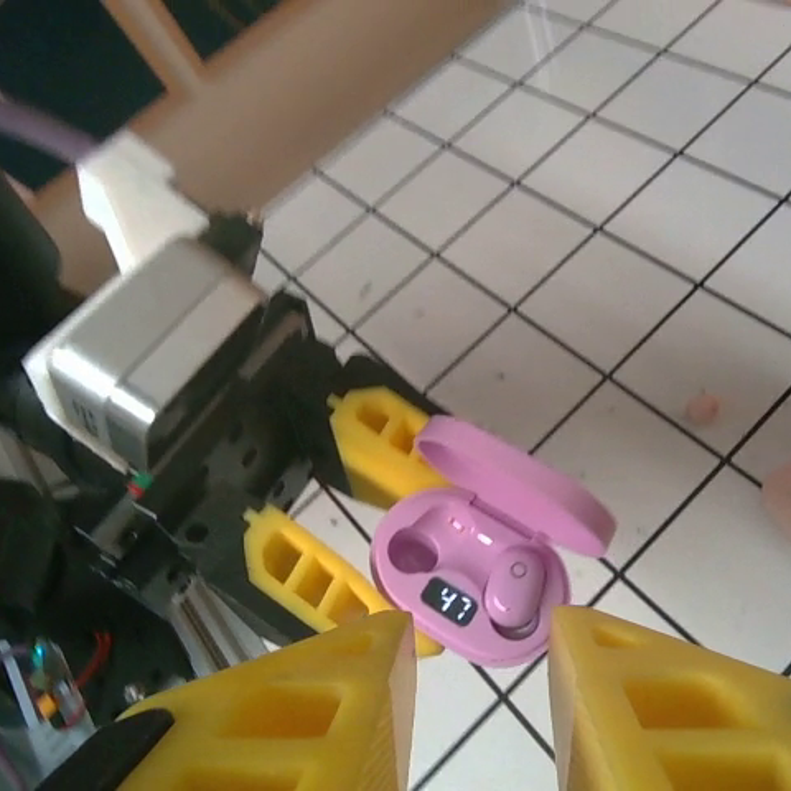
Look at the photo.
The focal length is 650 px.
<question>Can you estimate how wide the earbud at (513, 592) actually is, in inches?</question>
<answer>Close to 0.6 inches.</answer>
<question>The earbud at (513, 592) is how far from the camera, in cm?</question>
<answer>I'd say 17.2 centimetres.</answer>
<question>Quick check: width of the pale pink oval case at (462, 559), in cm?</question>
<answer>I'd estimate 5.5 centimetres.</answer>
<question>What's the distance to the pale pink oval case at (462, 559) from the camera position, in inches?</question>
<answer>Estimated at 7.2 inches.</answer>
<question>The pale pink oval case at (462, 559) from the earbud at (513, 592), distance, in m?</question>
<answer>I'd say 0.019 metres.</answer>
